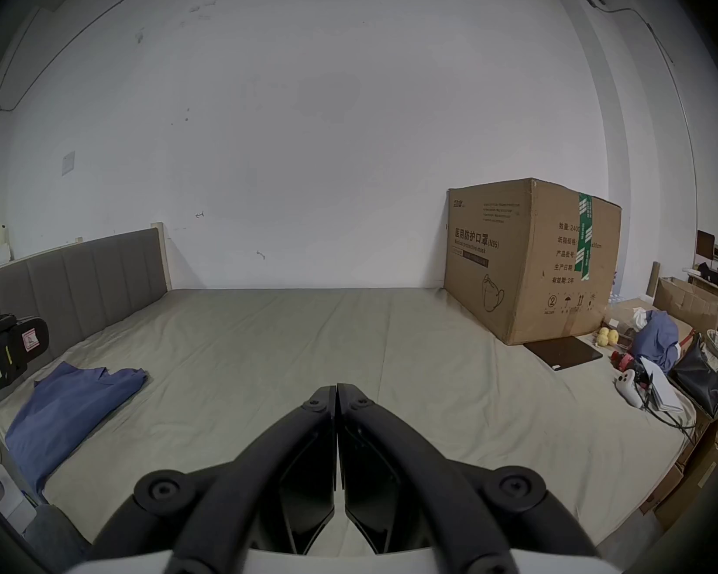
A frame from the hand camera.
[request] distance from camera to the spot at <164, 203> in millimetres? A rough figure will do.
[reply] ~1013 millimetres
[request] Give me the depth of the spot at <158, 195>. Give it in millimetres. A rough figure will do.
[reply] ~993 millimetres
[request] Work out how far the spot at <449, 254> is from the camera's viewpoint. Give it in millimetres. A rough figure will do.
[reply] ~1157 millimetres
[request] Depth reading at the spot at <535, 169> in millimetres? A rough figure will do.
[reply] ~1066 millimetres
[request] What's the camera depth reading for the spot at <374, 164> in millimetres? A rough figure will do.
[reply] ~1051 millimetres
